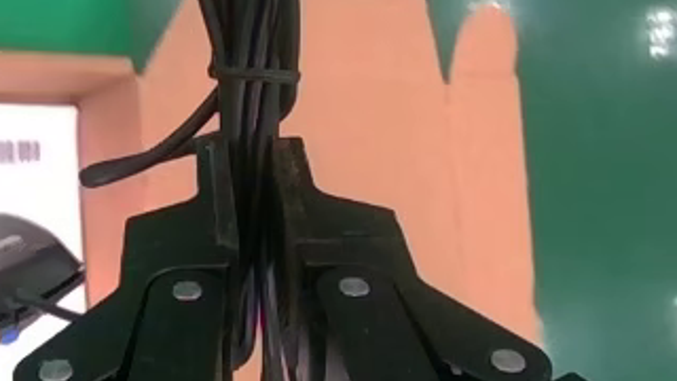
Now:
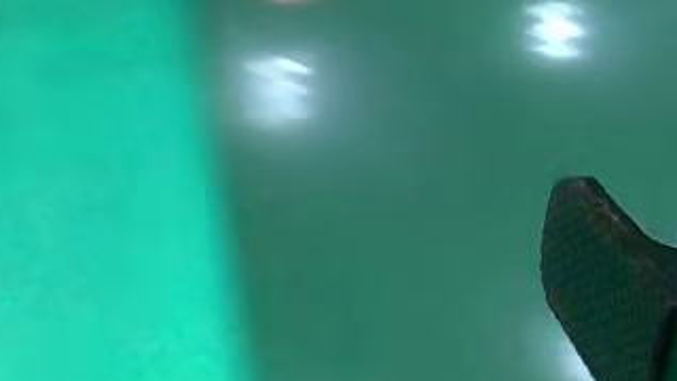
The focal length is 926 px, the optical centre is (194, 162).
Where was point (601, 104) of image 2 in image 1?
out of view
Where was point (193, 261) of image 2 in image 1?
out of view
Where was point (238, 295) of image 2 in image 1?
out of view
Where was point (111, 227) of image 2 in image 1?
out of view
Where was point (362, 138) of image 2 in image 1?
out of view
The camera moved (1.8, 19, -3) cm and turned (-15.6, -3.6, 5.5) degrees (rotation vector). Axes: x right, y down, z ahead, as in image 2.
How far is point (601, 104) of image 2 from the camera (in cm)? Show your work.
Match in image 1: out of view, so can't triangulate
Depth by eye ≈ 60.9 cm
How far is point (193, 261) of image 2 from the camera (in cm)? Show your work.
Match in image 1: out of view, so can't triangulate
Depth by eye ≈ 49.4 cm
